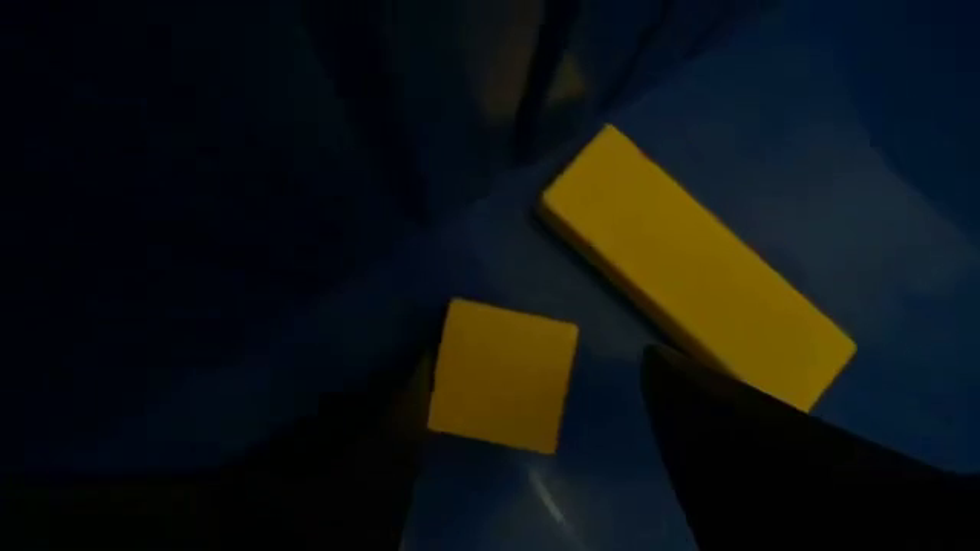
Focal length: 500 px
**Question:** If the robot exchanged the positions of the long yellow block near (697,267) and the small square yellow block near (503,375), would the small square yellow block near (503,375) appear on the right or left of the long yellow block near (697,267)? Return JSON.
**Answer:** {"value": "right"}

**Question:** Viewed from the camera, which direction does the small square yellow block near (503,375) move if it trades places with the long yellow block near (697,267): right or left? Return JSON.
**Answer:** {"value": "right"}

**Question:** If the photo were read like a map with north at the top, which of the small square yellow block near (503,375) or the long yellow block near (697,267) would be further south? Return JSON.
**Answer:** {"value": "the small square yellow block"}

